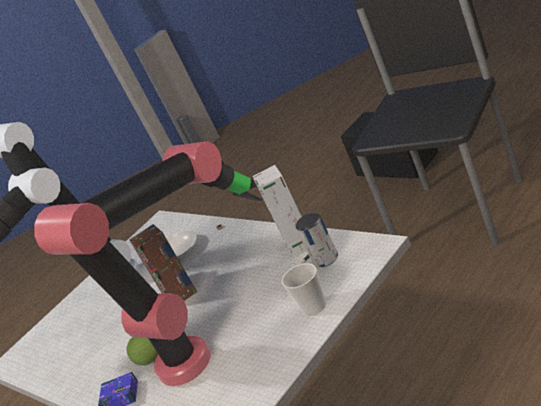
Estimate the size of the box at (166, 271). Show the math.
Real size ~ 21.2 cm
Endpoints: (142, 231), (184, 300)
Apparent size = sqrt((184 - 142)**2 + (300 - 231)**2) = 81 px
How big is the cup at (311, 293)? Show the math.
Real size ~ 11.4 cm
Endpoints: (293, 267), (322, 309)
Apparent size = sqrt((322 - 293)**2 + (309 - 267)**2) = 51 px
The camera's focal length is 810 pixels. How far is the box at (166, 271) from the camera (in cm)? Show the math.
Distance from the camera = focal length * real size / apparent size = 810 * 21.2 / 81 = 212.0 cm
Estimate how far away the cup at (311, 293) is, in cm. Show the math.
Distance from the camera = focal length * real size / apparent size = 810 * 11.4 / 51 = 181.1 cm
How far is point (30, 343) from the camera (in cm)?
223.3
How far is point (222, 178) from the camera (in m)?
2.032
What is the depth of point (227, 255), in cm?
219.4
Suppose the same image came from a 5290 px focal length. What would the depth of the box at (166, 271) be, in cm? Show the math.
Distance from the camera = focal length * real size / apparent size = 5290 * 21.2 / 81 = 1384.5 cm
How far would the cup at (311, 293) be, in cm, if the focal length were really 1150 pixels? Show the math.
Distance from the camera = focal length * real size / apparent size = 1150 * 11.4 / 51 = 257.1 cm
